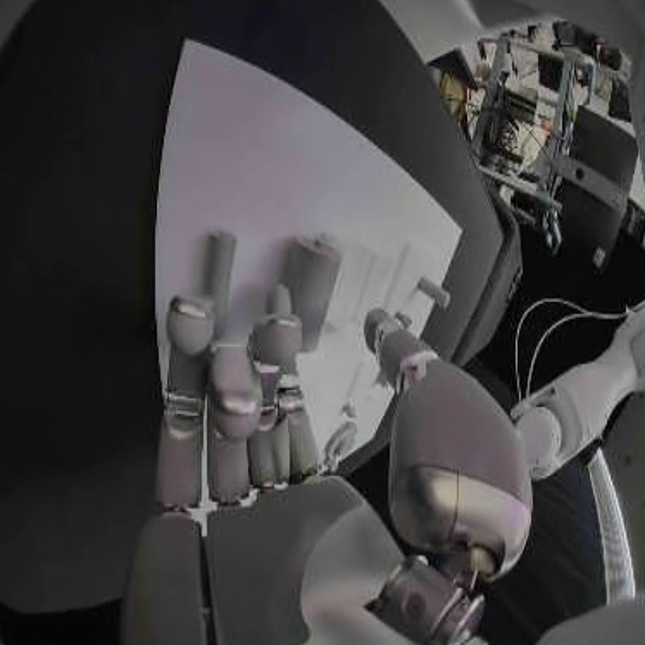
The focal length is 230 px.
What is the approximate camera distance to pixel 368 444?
49.0 cm

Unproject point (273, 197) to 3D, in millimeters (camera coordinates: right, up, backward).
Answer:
(-29, 60, -130)

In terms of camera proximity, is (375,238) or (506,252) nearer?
(375,238)

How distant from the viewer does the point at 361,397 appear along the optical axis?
32.1cm

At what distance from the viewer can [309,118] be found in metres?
0.120

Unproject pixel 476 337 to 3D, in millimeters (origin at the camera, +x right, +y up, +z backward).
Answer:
(758, -46, -994)

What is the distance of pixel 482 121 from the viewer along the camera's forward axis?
2.533ft

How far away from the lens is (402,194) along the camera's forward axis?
0.197m

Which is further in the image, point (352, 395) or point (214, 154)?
point (352, 395)

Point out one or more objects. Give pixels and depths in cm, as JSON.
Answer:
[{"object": "bars", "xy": [314, 278], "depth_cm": 13.6}, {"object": "task board", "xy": [245, 175], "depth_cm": 11.5}]

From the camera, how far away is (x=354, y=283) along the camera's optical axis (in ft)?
0.673

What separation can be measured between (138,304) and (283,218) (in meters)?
0.096

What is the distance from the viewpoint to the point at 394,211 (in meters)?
0.199

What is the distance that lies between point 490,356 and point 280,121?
3705 mm

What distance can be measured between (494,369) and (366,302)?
358.7cm

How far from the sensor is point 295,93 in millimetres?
108

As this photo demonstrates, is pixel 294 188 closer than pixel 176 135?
No

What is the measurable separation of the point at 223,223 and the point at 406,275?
0.667ft
